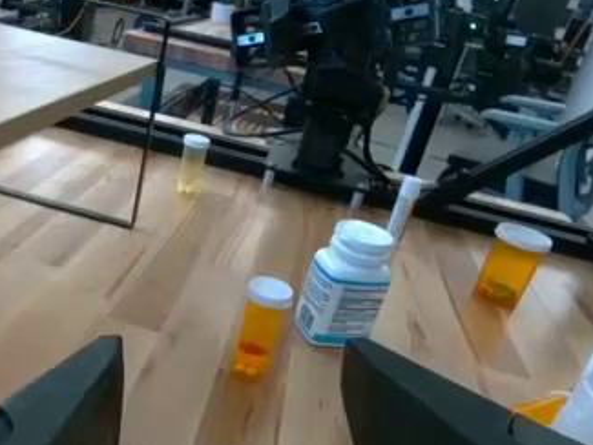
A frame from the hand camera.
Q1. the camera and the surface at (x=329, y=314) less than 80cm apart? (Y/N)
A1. Y

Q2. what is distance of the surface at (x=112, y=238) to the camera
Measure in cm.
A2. 49.0cm

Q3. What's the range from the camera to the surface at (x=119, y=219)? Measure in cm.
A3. 52.3cm

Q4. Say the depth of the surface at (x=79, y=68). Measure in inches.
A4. 14.6in

